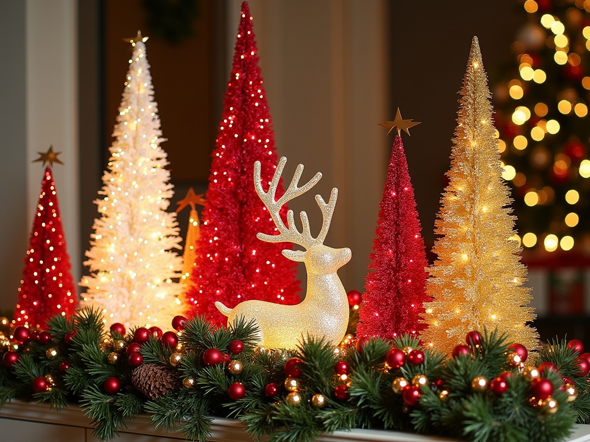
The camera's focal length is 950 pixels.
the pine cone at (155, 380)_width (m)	0.04
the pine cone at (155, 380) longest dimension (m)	0.06
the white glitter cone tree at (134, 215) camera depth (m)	1.45
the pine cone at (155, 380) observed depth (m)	1.20
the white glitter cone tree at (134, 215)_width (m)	0.12
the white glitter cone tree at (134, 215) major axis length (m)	0.44
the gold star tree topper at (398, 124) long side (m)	0.06
